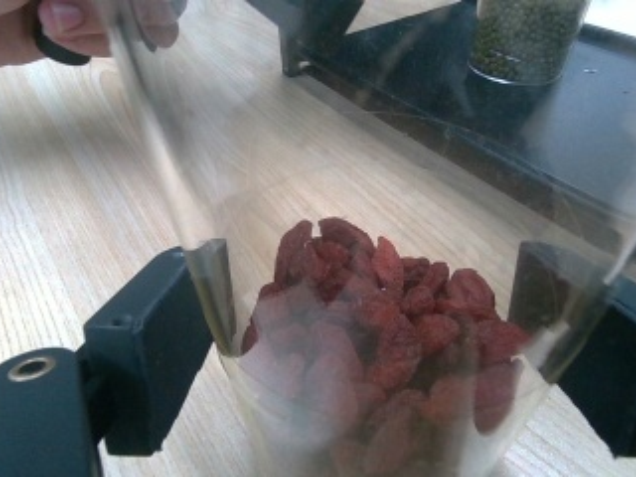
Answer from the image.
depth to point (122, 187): 0.210 m
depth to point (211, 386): 0.131 m
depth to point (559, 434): 0.117 m
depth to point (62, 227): 0.189 m
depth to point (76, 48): 0.191 m
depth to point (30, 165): 0.227 m
